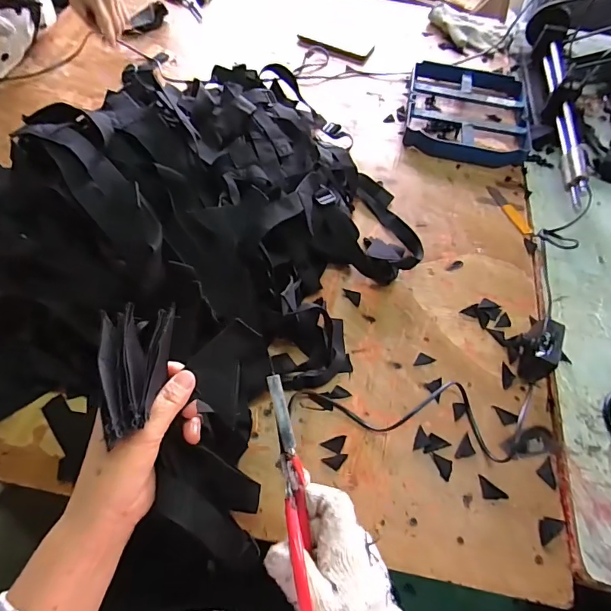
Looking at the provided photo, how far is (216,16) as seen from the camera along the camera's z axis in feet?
3.110

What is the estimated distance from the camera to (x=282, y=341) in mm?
553

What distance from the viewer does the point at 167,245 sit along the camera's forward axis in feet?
1.477

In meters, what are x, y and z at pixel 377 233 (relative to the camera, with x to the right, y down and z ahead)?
(0.111, -0.111, 0.654)

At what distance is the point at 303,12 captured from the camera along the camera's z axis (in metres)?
0.971

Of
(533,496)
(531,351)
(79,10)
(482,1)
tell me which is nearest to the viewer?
(533,496)

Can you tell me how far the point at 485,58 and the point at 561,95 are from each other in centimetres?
22.9

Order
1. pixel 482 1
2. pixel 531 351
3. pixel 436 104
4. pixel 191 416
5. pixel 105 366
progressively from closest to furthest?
pixel 105 366
pixel 191 416
pixel 531 351
pixel 436 104
pixel 482 1

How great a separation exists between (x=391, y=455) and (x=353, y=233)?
0.302 m

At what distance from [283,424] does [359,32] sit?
94.4 cm

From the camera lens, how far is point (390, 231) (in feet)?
2.148

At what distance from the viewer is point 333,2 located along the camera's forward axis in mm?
1022

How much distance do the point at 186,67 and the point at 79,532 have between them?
33.74 inches

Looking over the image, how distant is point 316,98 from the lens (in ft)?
2.664

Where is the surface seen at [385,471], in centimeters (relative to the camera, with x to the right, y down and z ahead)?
(9.0, 18.7, 47.8)

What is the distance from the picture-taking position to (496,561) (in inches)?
17.39

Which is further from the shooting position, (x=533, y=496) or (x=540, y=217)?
(x=540, y=217)

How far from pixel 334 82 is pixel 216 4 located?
371mm

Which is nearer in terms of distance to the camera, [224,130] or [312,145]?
[224,130]

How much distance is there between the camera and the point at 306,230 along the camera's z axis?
55.4 centimetres

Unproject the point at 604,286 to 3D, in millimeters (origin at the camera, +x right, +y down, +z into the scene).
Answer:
(431, -28, 616)

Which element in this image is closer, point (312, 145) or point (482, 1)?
point (312, 145)

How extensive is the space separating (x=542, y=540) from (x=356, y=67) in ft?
2.888
